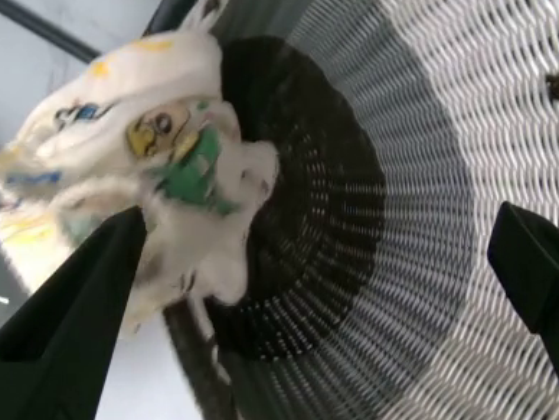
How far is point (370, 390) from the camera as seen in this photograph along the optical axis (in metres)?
0.488

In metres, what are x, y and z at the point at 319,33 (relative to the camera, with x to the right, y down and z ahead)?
(0.041, -0.179, 0.482)

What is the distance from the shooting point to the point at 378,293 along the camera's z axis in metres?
0.563

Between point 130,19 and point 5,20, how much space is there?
0.143m

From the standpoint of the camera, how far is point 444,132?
0.438 m

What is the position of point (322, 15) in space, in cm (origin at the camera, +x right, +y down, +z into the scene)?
(4.1, -18.8, 45.6)

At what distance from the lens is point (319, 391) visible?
52.1 centimetres

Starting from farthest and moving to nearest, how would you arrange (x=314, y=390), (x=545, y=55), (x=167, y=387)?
(x=167, y=387) → (x=314, y=390) → (x=545, y=55)

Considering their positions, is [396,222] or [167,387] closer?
[396,222]

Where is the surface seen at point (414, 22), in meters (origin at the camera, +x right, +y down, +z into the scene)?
(0.112, -0.155, 0.390)

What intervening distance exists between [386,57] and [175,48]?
29.0 cm

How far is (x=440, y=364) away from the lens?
17.62 inches

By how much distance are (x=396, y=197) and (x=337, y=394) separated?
0.772 ft

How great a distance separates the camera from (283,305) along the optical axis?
65.1 cm

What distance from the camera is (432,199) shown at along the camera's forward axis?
0.491 metres

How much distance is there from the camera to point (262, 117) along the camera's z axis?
624 mm

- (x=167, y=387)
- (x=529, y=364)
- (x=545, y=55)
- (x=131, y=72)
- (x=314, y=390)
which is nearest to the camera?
(x=131, y=72)

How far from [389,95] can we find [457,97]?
8.9cm

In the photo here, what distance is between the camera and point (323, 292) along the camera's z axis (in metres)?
0.634

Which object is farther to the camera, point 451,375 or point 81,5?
point 81,5

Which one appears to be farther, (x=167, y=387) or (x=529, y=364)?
(x=167, y=387)

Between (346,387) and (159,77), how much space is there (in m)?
0.421

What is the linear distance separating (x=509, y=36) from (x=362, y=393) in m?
0.365
